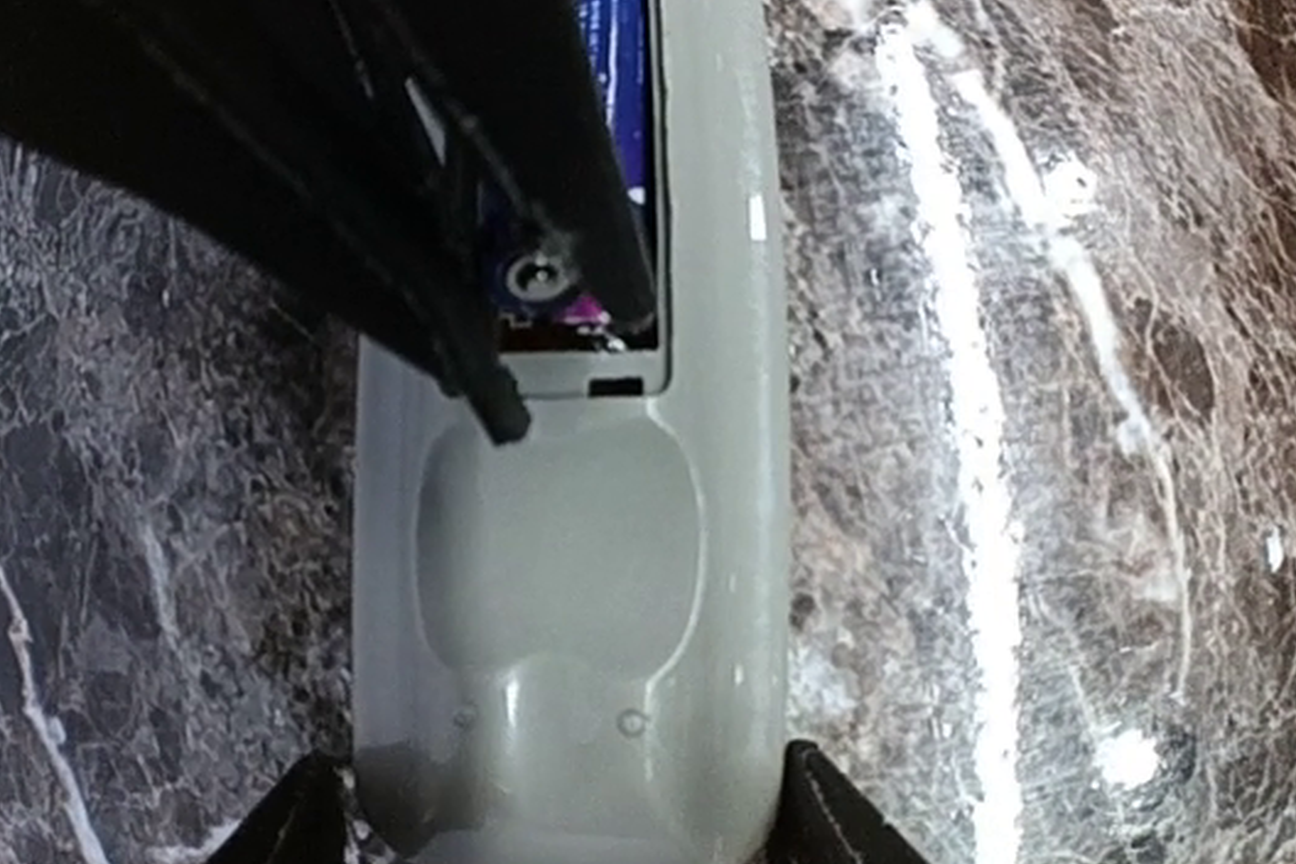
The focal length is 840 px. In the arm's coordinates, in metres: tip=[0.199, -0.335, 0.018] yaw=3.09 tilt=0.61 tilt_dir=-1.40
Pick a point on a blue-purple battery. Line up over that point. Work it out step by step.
Blue-purple battery: at (614, 6)
Going straight down, the gripper lands at: (562, 801)
Gap right in the image: about 0.010 m
Gap up in the image: about 0.093 m
Image right, in the arm's axes = (cos(yaw), sin(yaw)) = (cos(3.09), sin(3.09)) = (-0.999, 0.052)
Image up, in the arm's axes = (-sin(yaw), cos(yaw)) = (-0.052, -0.999)
Move = gap right * image right + gap up * image up = 0.010 * (-0.999, 0.052) + 0.093 * (-0.052, -0.999) = (-0.015, -0.092) m
Target = tip + move = (0.199, -0.335) + (-0.015, -0.092) = (0.184, -0.427) m
Length of the move = sqrt((-0.015)^2 + (-0.092)^2) = 0.093 m
Lined up to begin with (within 0.02 m)? 0.093 >= 0.02, so no
